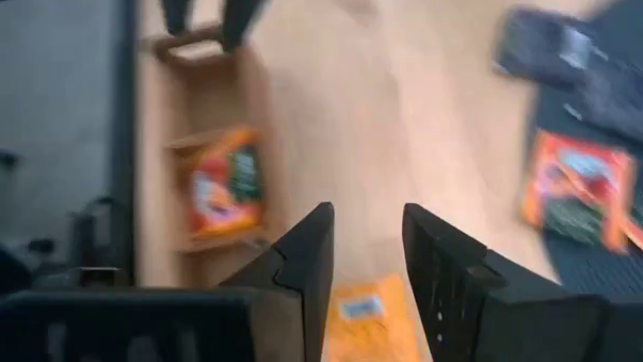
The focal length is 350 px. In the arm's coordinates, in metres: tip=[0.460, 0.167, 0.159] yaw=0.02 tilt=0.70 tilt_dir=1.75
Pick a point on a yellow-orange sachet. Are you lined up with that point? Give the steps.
Yellow-orange sachet: at (365, 314)
Where the gripper would land, going straight down: (378, 263)
Error right in the picture ≈ -0.011 m
Error up in the picture ≈ -0.036 m
Picture right, in the arm's axes = (cos(yaw), sin(yaw)) = (cos(0.02), sin(0.02)) = (1.000, 0.020)
Picture up, in the arm's axes = (-sin(yaw), cos(yaw)) = (-0.020, 1.000)
Move = error right × picture right + error up × picture up = -0.011 × (1.000, 0.020) + (-0.036) × (-0.020, 1.000) = (-0.010, -0.036) m
New position = tip + move = (0.460, 0.167) + (-0.010, -0.036) = (0.450, 0.131) m
Length of the move = √((-0.010)² + (-0.036)²) = 0.037 m
Lined up (within 0.02 m)? 0.037 ≥ 0.02, so no
